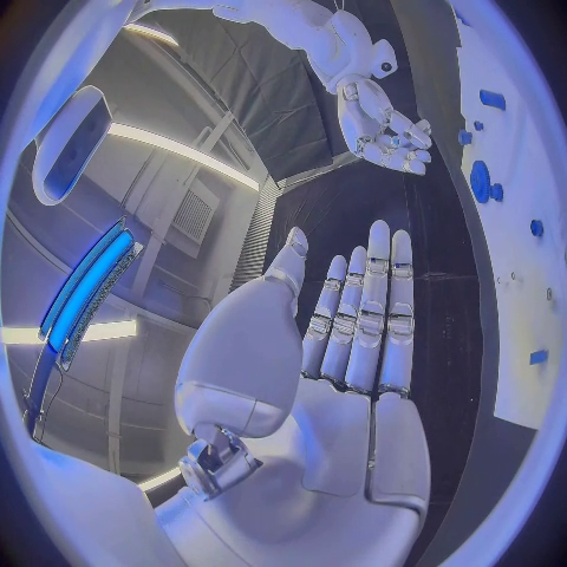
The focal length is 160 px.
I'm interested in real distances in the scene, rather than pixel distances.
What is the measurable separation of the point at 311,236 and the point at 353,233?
0.294m

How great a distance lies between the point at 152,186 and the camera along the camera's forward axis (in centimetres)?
120.5

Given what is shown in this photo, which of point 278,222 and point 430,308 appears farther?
point 278,222

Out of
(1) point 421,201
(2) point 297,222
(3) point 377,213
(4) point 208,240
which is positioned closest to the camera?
(1) point 421,201

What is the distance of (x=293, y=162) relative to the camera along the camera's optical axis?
1158mm

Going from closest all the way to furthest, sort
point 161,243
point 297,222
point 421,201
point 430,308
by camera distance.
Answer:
point 430,308
point 421,201
point 297,222
point 161,243

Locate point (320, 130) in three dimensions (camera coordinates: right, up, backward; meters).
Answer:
(0.243, 0.864, -0.917)

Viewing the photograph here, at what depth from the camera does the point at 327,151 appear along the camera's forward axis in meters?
1.027

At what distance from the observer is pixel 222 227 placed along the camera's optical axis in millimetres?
1976

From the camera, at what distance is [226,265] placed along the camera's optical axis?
1.937 m

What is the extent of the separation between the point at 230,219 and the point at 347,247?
1690 mm

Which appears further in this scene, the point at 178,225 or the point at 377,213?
the point at 178,225

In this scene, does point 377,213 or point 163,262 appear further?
point 163,262

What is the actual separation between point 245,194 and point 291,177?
0.962 metres

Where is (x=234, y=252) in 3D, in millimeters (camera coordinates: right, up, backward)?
(-645, 330, -1945)

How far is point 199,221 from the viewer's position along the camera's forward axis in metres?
1.815

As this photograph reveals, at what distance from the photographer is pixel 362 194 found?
86.0 cm

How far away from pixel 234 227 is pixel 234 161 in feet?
2.739

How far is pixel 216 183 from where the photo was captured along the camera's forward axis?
6.330 ft

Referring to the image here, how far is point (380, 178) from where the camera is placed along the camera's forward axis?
0.792 m

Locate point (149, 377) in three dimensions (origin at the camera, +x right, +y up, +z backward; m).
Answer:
(-1.384, -0.752, -1.181)

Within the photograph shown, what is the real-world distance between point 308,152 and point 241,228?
3.981 ft

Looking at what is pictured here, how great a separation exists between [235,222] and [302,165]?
1195mm
